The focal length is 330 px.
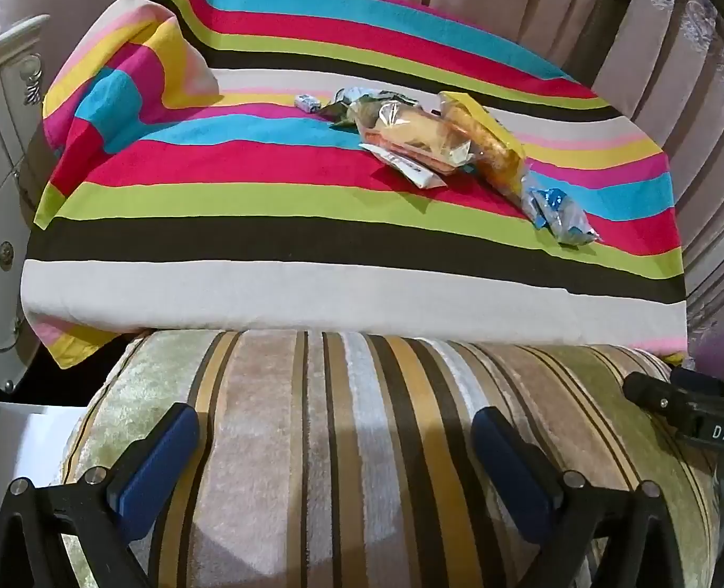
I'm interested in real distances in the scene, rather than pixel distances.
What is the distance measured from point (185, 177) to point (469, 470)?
28.5 centimetres

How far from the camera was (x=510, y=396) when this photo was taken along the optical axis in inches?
5.15

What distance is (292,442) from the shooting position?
104 millimetres

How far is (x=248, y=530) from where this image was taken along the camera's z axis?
0.244ft

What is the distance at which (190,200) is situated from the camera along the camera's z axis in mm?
225

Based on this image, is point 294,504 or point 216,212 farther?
point 216,212

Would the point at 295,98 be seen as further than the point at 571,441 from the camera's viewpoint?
Yes

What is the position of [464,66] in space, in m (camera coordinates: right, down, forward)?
(0.206, -0.437, 0.494)

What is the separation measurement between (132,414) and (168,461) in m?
0.048

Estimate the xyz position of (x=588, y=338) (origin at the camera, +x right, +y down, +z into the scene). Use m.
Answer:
(0.220, 0.040, 0.259)

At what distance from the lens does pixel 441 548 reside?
7.6 cm

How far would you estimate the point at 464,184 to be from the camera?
318mm

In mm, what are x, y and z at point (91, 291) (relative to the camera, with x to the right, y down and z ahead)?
(-188, -4, 170)

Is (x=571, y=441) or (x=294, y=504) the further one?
(x=571, y=441)

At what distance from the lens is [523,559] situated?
0.226 ft

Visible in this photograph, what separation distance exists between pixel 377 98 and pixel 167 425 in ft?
1.133

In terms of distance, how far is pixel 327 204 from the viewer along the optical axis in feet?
0.850

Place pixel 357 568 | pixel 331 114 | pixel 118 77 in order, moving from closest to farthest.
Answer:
pixel 357 568 → pixel 118 77 → pixel 331 114

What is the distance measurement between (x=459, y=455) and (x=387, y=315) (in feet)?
0.397

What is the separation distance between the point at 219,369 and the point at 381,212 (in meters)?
0.189

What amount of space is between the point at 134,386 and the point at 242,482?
7.4 centimetres

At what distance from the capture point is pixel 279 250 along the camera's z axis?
0.725 ft

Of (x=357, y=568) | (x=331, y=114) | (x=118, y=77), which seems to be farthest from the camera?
(x=331, y=114)
